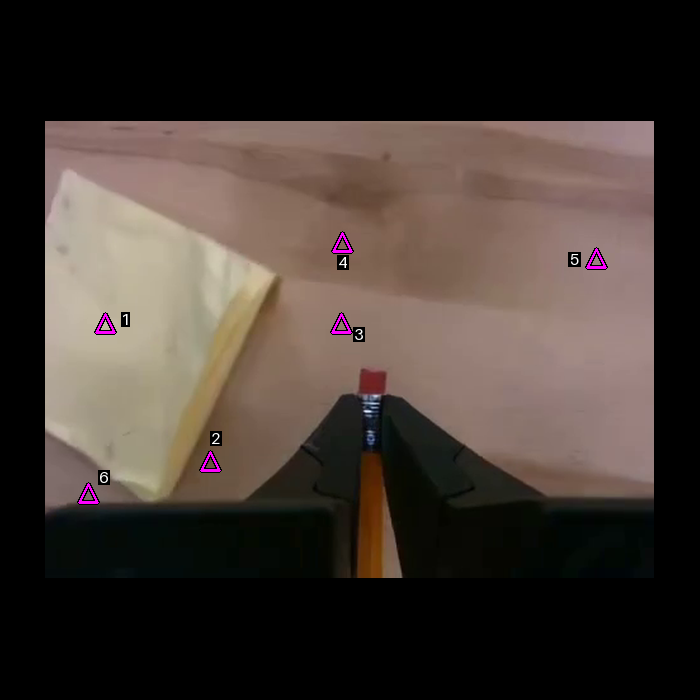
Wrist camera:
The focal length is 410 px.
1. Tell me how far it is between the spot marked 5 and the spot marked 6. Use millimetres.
174
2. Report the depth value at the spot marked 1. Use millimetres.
124
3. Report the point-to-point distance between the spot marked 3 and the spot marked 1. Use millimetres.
72
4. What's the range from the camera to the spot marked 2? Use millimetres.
127
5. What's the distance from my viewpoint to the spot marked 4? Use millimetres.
132
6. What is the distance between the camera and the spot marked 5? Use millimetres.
128
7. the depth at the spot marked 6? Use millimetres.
128
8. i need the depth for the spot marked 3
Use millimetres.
130
